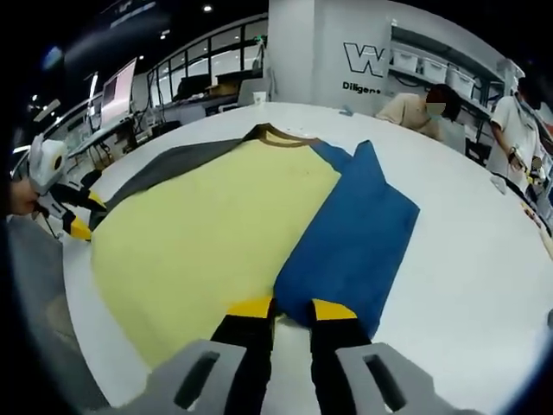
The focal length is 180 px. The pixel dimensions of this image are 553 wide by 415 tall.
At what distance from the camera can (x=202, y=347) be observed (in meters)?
0.06

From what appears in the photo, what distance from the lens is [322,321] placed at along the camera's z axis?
0.08m
